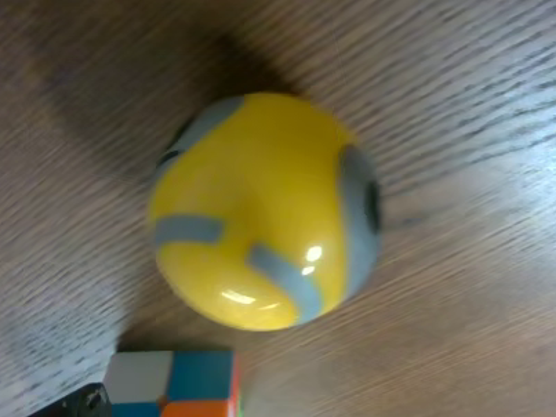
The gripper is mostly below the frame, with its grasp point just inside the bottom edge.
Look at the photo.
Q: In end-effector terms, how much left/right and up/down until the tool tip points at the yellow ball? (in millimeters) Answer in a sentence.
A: You point straight at the yellow ball after moving 12 mm to the left and 41 mm up.
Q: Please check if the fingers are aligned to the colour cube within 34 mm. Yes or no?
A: no
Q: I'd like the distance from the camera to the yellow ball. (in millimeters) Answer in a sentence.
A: Measured from the camera, the yellow ball is 87 mm away.
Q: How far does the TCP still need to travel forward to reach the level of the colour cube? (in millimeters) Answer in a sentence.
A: Along the tool axis, the colour cube sits beyond the tool tip by 61 mm.
